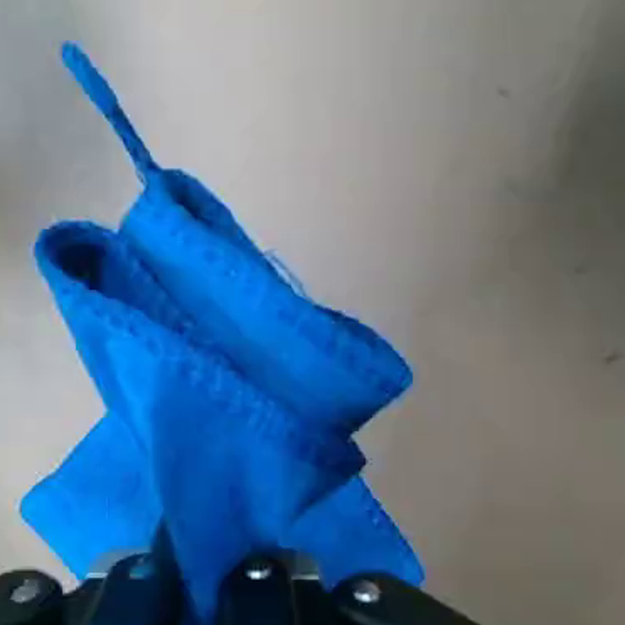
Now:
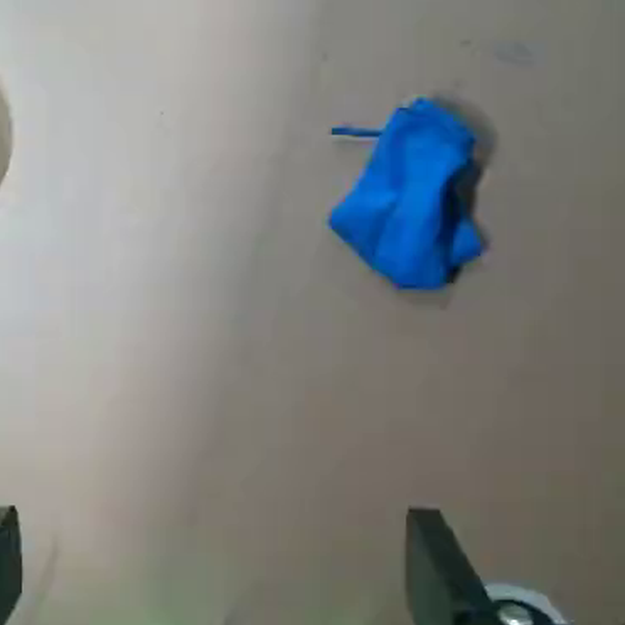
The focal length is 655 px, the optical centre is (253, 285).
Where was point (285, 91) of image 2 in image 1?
[444, 160]
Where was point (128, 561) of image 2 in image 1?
out of view
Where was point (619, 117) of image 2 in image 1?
out of view
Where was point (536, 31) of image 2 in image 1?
out of view
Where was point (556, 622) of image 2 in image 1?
on the gripper
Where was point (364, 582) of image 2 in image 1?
out of view
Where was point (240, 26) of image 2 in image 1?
[356, 58]
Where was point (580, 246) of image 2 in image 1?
out of view
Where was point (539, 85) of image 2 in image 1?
out of view
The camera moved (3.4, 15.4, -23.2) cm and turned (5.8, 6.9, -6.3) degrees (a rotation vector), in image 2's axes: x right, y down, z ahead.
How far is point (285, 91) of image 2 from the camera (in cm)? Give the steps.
In image 1: (444, 160)
Lens distortion: small
With the camera's turn undone = (444, 160) rotated by (-5.8, -6.9, 6.3) degrees = (368, 247)
Parallax in y = 247 − 91 = 156 px
Pixels from centre = 247 − 285 = -38 px
Depth = (focal length × move down − pixels from centre × move ahead) ÷ parallax = (655 × 15.4 − (-38) × (-23.2)) ÷ 156 = (10087 − 881.6) ÷ 156 = 9205.4 ÷ 156 = 59.0 cm
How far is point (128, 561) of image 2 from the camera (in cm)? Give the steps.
In image 1: out of view, so can't triangulate
Estimated depth ≈ 69.4 cm
